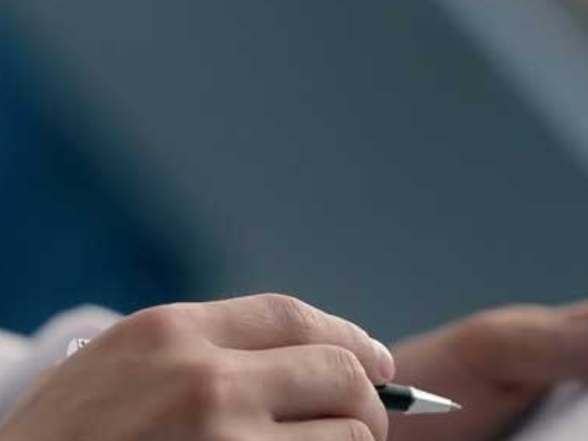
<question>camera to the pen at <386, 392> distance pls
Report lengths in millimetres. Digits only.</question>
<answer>844</answer>
